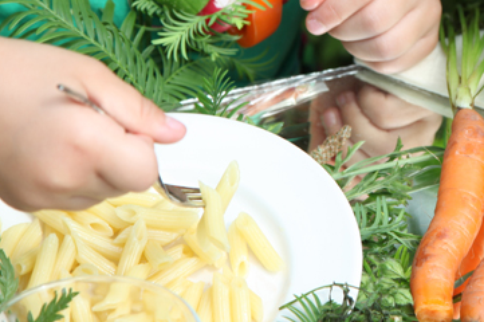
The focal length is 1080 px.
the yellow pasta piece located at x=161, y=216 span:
0.040 m
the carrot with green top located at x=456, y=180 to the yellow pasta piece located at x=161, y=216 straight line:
0.150 m
